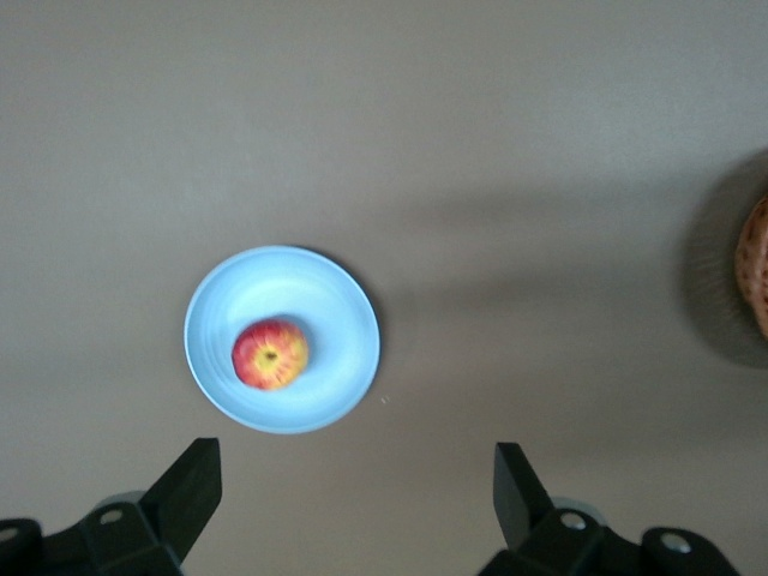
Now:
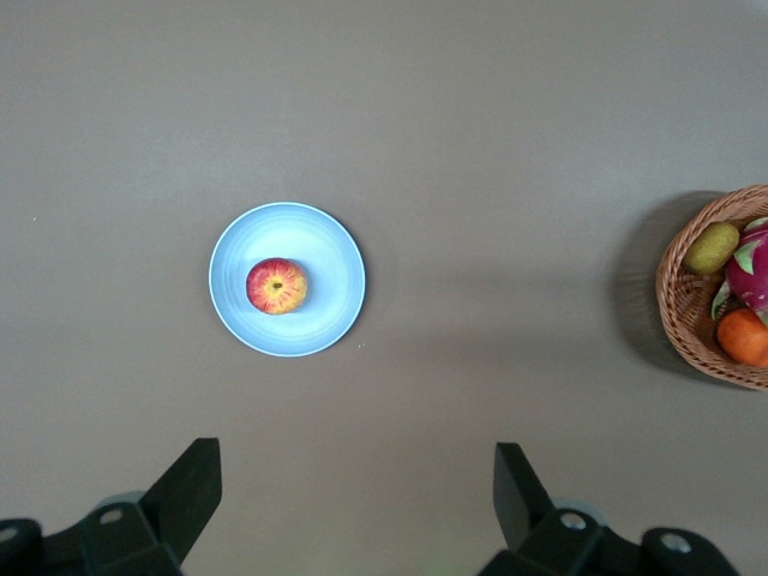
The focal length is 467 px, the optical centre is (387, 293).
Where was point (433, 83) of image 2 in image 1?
[424, 62]
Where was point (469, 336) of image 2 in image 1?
[515, 368]
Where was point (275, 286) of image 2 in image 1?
[268, 357]
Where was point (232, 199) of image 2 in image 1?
[196, 252]
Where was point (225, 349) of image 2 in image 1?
[223, 431]
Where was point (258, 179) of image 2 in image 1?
[224, 222]
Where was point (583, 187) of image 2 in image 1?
[632, 164]
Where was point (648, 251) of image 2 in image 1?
[722, 229]
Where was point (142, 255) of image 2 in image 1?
[101, 337]
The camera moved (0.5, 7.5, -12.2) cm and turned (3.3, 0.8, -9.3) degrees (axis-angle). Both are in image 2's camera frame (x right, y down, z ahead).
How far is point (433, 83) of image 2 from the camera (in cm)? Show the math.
In image 1: (424, 62)
Lens distortion: small
With the camera's turn undone = (424, 62) rotated by (-3.3, -0.8, 9.3) degrees = (450, 103)
Parallax in y = 103 - 83 = 20 px
Pixels from centre = 103 - 293 = -190 px
Depth = (focal length * move down - pixels from centre * move ahead) / parallax = (467 * 7.5 - (-190) * (-12.2)) / 20 = (3502.5 - 2318) / 20 = 1184.5 / 20 = 59.2 cm
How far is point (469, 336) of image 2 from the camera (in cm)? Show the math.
In image 1: (515, 368)
Lens distortion: small
With the camera's turn undone = (515, 368) rotated by (-3.3, -0.8, 9.3) degrees = (493, 415)
Parallax in y = 415 - 336 = 79 px
Pixels from centre = 415 - 293 = 122 px
Depth = (focal length * move down - pixels from centre * move ahead) / parallax = (467 * 7.5 - 122 * (-12.2)) / 79 = (3502.5 - (-1488.4)) / 79 = 4990.9 / 79 = 63.2 cm
